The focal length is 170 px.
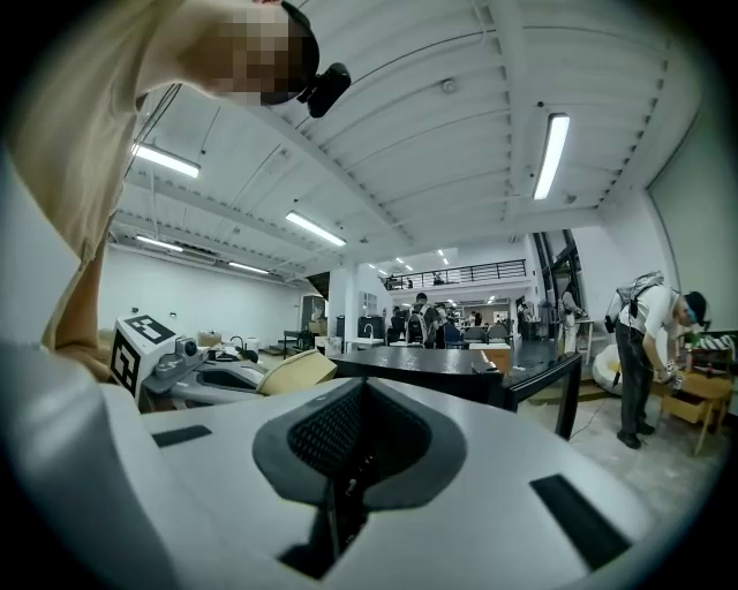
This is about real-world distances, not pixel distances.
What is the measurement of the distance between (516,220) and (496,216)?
409 millimetres

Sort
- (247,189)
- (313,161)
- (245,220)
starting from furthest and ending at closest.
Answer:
(245,220), (247,189), (313,161)

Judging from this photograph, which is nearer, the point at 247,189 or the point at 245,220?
the point at 247,189

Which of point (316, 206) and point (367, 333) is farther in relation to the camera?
point (367, 333)

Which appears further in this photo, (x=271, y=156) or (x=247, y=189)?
(x=247, y=189)

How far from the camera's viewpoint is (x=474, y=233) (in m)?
3.003

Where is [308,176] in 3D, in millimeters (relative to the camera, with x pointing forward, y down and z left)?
(1986, -1515, 804)

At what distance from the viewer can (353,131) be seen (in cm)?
140.2

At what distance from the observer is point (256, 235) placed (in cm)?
336.3

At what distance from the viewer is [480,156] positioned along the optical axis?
1.536 metres

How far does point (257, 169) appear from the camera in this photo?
5.714ft

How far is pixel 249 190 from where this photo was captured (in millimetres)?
2076

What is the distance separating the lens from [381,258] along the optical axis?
399.2 centimetres

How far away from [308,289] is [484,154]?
543.1cm

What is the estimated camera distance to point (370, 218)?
2961 mm

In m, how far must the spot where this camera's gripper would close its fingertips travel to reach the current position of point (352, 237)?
3.739

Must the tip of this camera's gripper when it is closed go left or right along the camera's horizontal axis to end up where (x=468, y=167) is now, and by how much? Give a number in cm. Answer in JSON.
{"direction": "right", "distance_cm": 125.5}

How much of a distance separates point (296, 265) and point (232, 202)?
2.599 meters

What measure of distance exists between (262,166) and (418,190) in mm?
2124

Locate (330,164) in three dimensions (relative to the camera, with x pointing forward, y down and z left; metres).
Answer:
(1.713, -1.464, 0.448)

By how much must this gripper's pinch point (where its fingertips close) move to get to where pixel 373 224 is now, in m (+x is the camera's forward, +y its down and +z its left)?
(3.030, -1.318, -0.074)

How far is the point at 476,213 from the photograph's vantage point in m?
2.638

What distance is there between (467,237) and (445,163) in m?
1.737

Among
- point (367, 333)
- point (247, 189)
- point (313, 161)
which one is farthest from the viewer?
point (367, 333)

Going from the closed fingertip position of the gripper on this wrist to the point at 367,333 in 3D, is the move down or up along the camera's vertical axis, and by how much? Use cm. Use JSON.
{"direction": "down", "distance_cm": 96.1}

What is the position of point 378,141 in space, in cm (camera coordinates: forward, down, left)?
(151.4, -160.6, -10.0)

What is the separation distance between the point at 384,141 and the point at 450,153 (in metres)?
0.776
